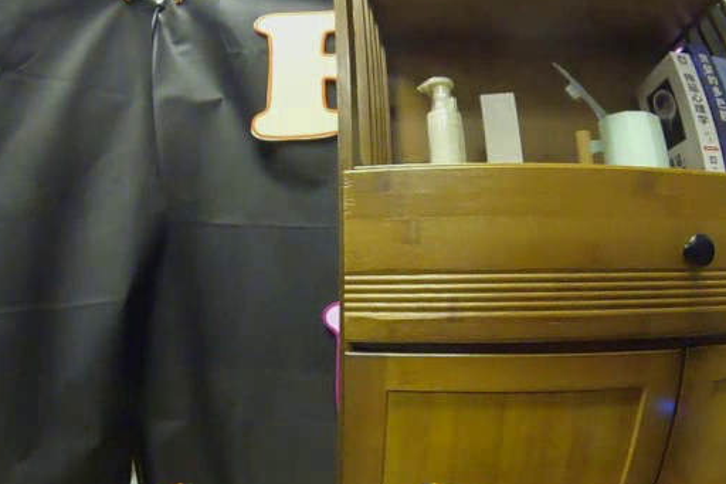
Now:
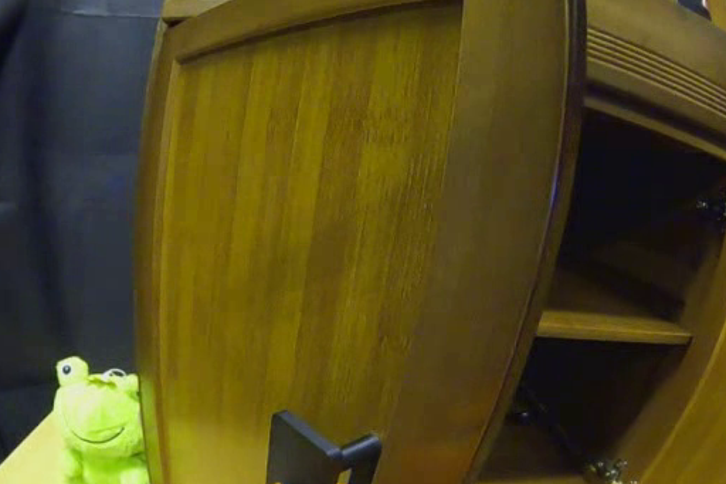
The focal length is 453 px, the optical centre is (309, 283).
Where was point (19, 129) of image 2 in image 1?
[181, 345]
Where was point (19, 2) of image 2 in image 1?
[158, 216]
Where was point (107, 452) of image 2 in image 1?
out of view
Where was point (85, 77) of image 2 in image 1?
[239, 291]
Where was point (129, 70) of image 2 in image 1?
[281, 282]
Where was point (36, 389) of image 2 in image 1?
out of view
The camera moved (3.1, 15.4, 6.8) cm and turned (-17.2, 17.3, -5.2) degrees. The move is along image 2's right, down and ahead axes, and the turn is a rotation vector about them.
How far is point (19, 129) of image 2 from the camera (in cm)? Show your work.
Match in image 1: (181, 345)
Lens distortion: too large to triangulate
Estimated depth ≈ 57.1 cm
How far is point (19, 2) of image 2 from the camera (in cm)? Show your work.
Match in image 1: (158, 216)
Lens distortion: too large to triangulate
Estimated depth ≈ 46.6 cm
